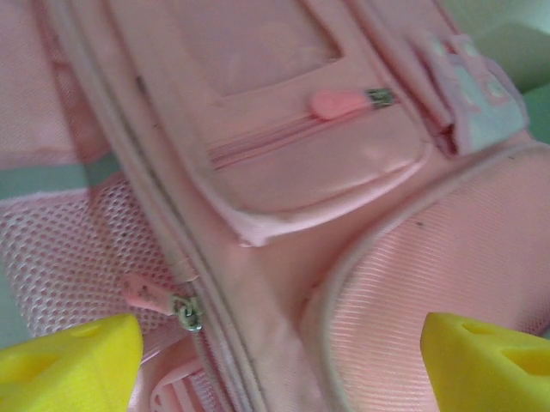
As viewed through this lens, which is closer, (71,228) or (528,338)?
(528,338)

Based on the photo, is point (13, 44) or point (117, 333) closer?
point (117, 333)

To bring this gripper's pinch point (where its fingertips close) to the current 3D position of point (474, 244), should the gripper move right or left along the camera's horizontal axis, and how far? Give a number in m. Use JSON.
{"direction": "right", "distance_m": 0.114}

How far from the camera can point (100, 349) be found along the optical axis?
7.5 cm

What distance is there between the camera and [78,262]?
16.4 centimetres

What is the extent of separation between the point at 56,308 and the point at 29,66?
0.406 ft

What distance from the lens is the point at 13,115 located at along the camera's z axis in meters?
0.166

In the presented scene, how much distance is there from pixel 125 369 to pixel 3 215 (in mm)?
118

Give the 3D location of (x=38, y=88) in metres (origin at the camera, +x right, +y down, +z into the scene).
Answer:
(-0.123, -0.061, 0.174)

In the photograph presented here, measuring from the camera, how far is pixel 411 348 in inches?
6.35

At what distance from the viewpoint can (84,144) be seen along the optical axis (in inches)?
6.98

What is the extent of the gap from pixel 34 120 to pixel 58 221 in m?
0.054

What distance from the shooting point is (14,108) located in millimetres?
167

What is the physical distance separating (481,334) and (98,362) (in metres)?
0.086

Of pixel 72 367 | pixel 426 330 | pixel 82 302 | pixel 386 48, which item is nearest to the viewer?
pixel 72 367

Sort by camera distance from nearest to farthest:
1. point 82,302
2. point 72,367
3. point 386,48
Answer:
point 72,367 → point 82,302 → point 386,48

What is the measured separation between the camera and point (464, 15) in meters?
0.434

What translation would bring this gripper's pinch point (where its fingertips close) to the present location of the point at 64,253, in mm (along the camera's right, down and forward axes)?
(-104, -11, 69)

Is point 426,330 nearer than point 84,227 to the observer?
Yes

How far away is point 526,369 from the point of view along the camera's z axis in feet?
0.230

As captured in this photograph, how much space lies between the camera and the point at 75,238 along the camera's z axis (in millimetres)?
166

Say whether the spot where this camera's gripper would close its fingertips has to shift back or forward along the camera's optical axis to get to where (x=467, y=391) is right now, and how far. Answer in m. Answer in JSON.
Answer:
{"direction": "back", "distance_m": 0.021}

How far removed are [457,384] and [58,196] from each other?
0.182 metres

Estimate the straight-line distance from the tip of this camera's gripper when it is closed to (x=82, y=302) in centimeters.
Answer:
11.7

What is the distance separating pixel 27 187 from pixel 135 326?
0.117 m

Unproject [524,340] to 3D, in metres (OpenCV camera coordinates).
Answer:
(0.054, 0.029, 0.073)

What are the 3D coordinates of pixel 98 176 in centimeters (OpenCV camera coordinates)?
(-9.3, -1.5, 17.6)
